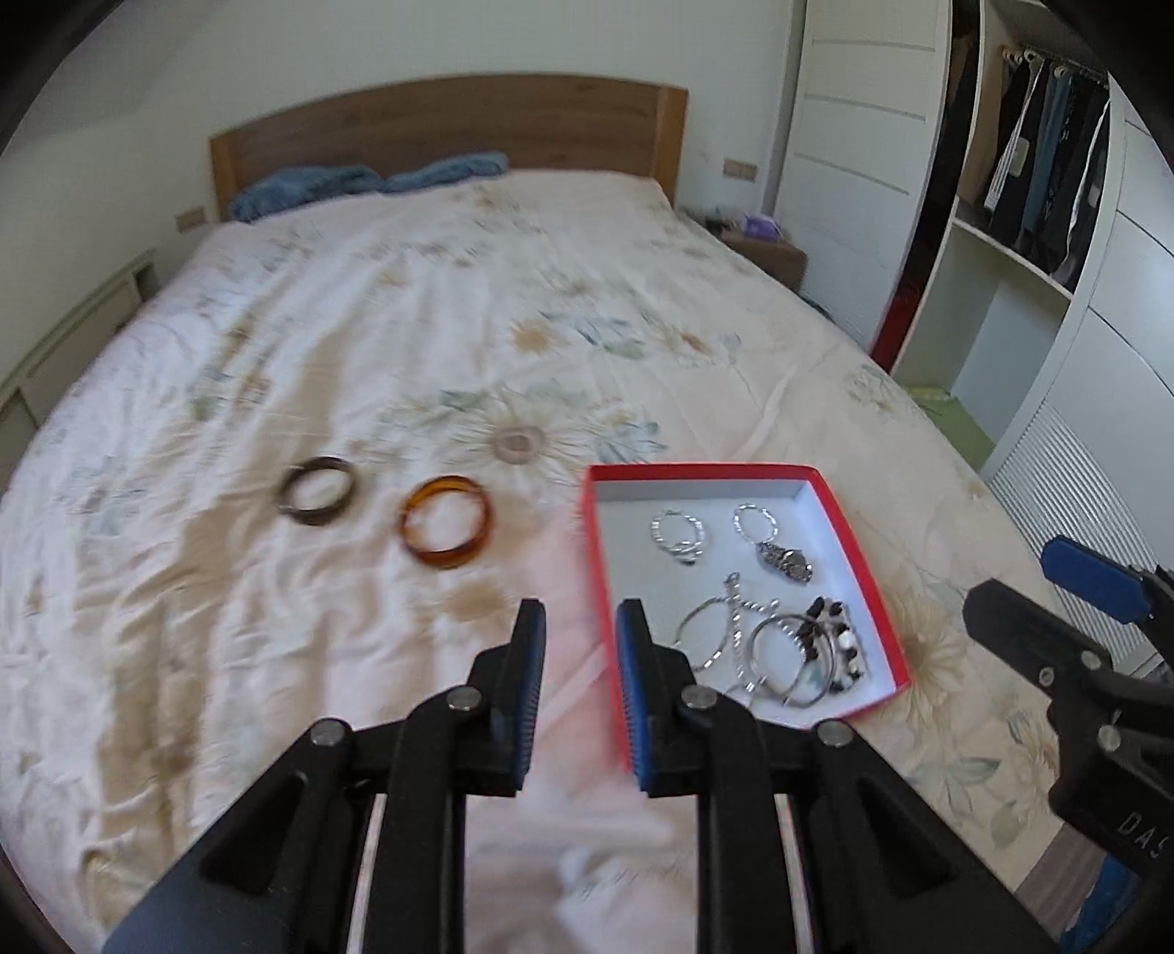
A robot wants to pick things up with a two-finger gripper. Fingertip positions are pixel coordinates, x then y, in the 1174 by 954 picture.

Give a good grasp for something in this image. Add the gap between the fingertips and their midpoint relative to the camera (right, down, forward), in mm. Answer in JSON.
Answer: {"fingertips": [[390, 540], [501, 506]], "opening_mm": 90, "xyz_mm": [-102, 22, 329]}

